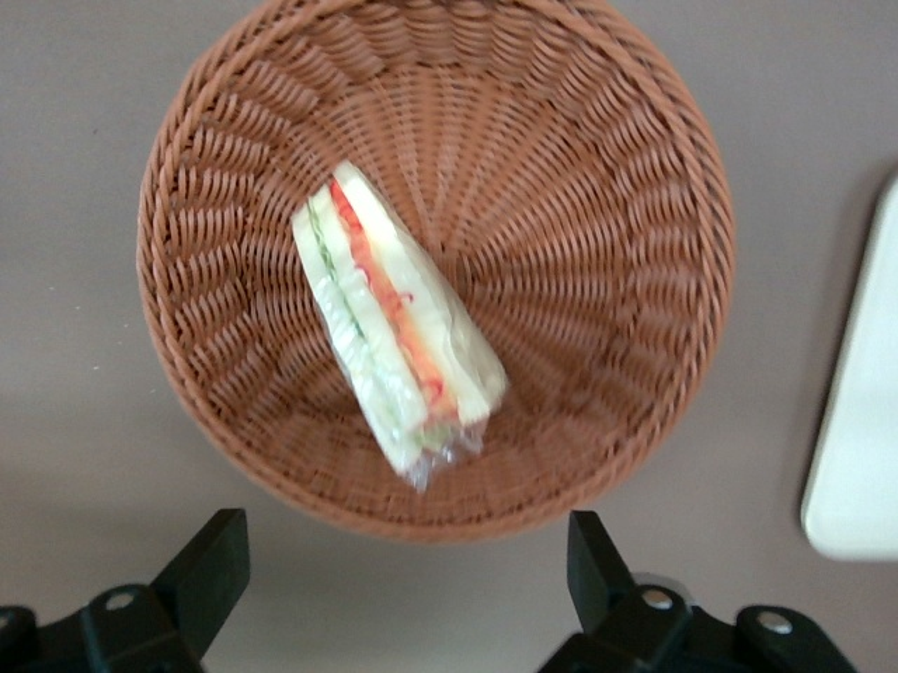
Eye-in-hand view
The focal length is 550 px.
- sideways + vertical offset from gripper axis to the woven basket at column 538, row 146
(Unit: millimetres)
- Right 59 millimeters, then up 135 millimeters.
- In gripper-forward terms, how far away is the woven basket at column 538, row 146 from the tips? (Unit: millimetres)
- About 152 millimeters.
